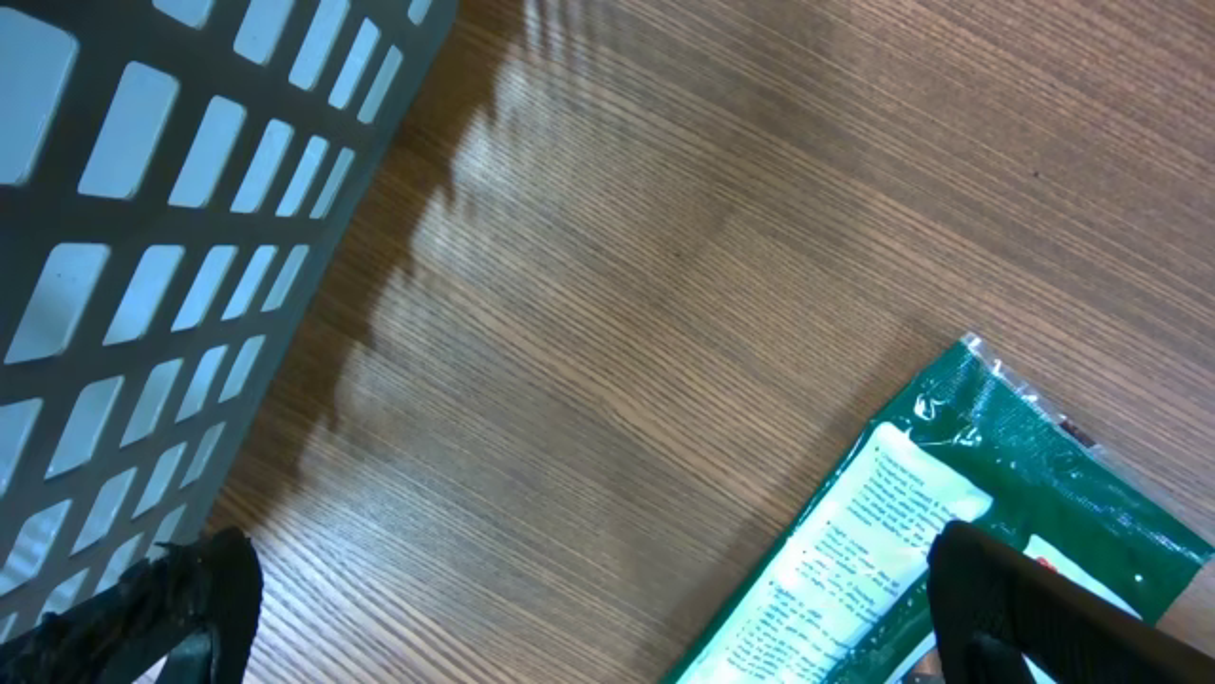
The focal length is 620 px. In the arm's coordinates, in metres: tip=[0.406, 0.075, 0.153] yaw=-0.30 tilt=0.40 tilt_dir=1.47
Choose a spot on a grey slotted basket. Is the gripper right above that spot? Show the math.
Grey slotted basket: at (200, 113)
Going straight down, the gripper lands at: (639, 397)
Gap right in the image: about -0.098 m
Gap up in the image: about 0.082 m
Image right, in the arm's axes = (cos(yaw), sin(yaw)) = (cos(-0.30), sin(-0.30)) = (0.955, -0.296)
Image up, in the arm's axes = (-sin(yaw), cos(yaw)) = (0.296, 0.955)
Move = gap right * image right + gap up * image up = -0.098 * (0.955, -0.296) + 0.082 * (0.296, 0.955) = (-0.069, 0.107) m
New position = tip + move = (0.406, 0.075) + (-0.069, 0.107) = (0.337, 0.182) m
Length of the move = sqrt((-0.069)^2 + 0.107^2) = 0.127 m
Lined up (within 0.02 m)? 0.127 >= 0.02, so no
